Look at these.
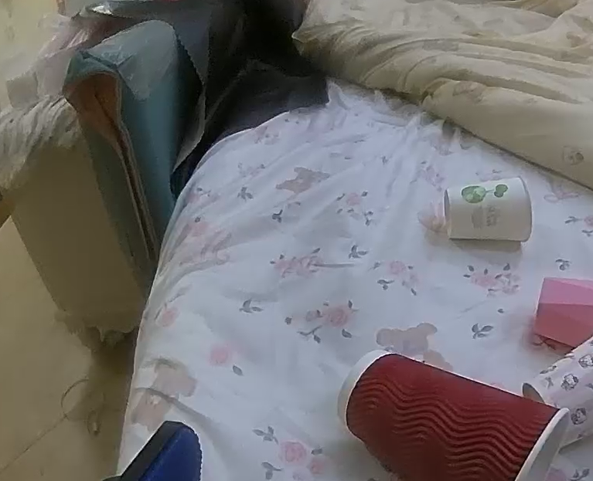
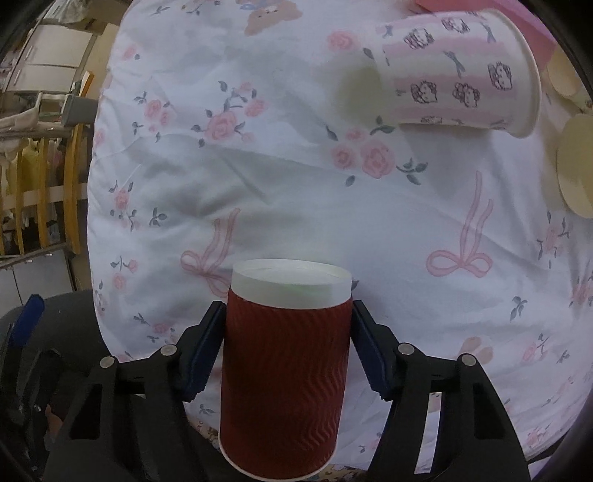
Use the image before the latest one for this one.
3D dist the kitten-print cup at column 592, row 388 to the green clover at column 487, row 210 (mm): 221
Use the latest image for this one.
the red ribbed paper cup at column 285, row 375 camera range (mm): 83
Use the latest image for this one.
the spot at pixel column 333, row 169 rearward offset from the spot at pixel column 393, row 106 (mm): 42
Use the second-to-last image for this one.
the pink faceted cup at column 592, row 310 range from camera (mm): 302
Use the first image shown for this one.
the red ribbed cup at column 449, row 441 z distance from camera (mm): 219
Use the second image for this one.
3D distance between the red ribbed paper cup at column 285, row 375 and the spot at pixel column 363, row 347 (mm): 35
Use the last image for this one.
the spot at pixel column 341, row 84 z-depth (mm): 101
